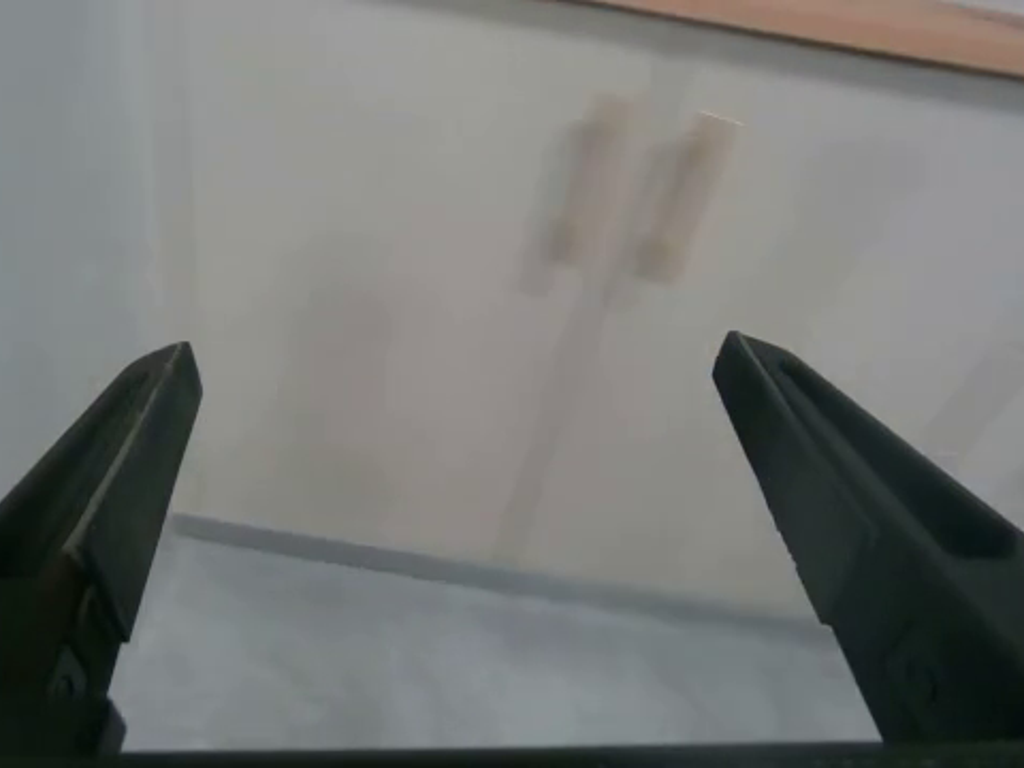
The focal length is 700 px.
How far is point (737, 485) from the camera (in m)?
0.770
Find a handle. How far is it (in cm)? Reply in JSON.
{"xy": [707, 141], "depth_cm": 54.3}
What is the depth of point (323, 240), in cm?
61.9
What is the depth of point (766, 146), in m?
0.544
